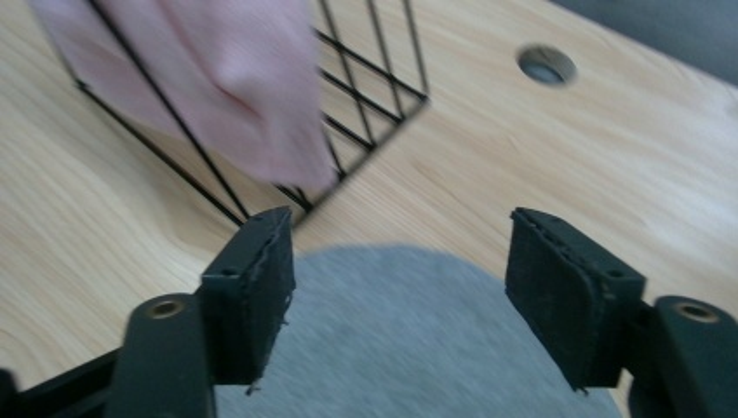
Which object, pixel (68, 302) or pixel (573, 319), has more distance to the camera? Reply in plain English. Between pixel (68, 302) and pixel (573, 319), the object deeper in the scene is pixel (68, 302).
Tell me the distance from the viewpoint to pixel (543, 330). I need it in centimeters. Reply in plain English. Along the camera's viewing axis, pixel (543, 330) is 8.0 cm out.
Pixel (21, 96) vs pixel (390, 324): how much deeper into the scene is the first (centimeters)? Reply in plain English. Taking pixel (390, 324) as the reference, pixel (21, 96) is farther away by 6.6 cm.
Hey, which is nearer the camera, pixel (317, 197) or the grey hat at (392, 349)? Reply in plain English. In this photo, of pixel (317, 197) and the grey hat at (392, 349), the one closer to the camera is the grey hat at (392, 349).
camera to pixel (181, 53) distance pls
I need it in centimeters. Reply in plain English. The z-distance from the camera to pixel (181, 53) is 13.9 cm.
